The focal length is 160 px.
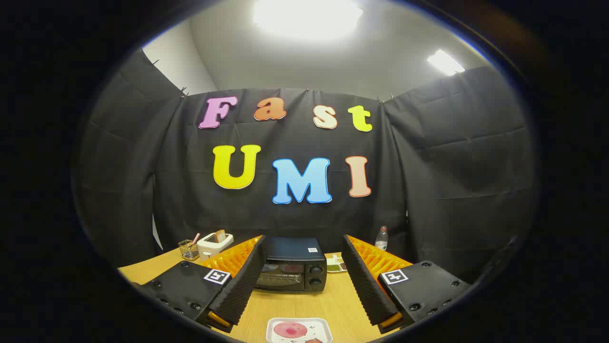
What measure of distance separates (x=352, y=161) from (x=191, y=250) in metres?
1.125

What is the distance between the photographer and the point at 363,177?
996 mm

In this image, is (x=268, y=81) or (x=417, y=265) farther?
(x=268, y=81)

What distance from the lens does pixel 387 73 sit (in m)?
1.504

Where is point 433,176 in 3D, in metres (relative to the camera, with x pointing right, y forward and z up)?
(0.765, 0.727, 0.012)

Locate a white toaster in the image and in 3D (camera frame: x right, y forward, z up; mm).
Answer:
(213,247), at (-358, 453, -299)

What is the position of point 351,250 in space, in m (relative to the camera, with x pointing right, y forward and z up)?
(0.036, 0.113, -0.069)

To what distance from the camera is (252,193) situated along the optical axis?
0.865 m

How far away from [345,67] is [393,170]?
1.791m

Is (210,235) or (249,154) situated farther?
(249,154)

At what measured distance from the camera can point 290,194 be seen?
90.5cm

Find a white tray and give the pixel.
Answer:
[298,329]

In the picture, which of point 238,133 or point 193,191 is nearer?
point 193,191

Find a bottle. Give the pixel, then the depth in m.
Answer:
[382, 237], 0.616 m

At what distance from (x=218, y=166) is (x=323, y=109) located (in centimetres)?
88.0

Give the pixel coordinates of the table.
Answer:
(333, 299)

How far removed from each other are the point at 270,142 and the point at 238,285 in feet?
3.180

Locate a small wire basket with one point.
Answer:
[188,249]

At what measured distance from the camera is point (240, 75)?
176.7 cm

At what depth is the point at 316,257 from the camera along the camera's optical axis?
394 millimetres

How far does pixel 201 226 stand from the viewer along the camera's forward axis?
753mm

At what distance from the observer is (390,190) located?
37.79 inches

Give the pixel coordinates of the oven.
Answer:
[290, 265]
